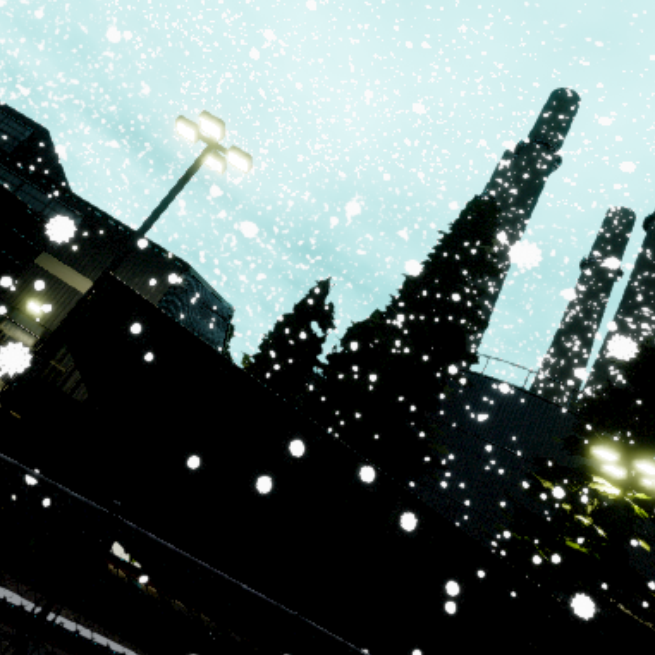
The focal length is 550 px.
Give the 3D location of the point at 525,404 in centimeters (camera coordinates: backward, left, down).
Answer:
(-2772, -949, 356)

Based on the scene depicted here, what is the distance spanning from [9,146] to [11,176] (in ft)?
15.4

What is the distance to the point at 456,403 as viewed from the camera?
95.2 feet

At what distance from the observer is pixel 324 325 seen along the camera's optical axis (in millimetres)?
20779

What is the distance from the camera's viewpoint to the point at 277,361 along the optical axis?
1913 centimetres

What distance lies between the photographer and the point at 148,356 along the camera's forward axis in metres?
8.18

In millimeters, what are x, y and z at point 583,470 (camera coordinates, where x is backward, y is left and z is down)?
(-20521, -8916, 4830)

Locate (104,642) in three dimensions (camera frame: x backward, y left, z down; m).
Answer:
(-8.82, 3.34, 4.60)

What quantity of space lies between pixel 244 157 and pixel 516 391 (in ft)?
63.4

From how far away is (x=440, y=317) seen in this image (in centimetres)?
2416

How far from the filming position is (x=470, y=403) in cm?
2865

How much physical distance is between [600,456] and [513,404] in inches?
314

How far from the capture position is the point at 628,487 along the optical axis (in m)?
19.3

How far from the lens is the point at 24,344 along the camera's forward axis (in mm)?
17431

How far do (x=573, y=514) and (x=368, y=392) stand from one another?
28.7 ft

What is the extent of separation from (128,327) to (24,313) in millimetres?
10265

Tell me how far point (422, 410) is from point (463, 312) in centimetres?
482

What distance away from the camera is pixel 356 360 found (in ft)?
87.4
